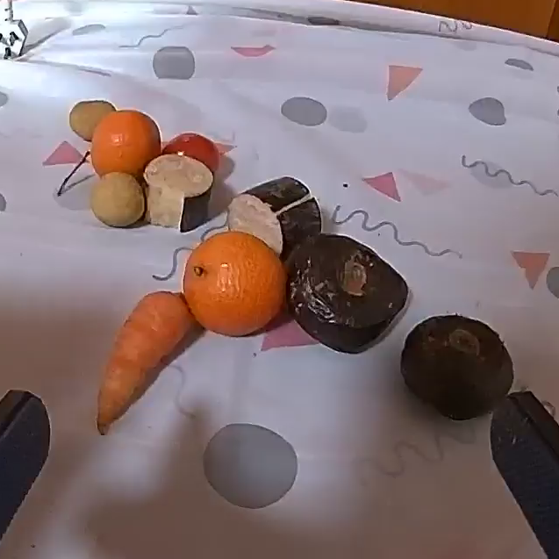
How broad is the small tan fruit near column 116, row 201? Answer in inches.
1.0 inches.
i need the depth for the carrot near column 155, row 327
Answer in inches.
7.4 inches.
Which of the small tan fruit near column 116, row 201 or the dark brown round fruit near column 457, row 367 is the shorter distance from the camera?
The dark brown round fruit.
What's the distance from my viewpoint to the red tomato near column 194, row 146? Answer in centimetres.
27.5 centimetres.
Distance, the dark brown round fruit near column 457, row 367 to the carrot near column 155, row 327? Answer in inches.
4.3 inches.
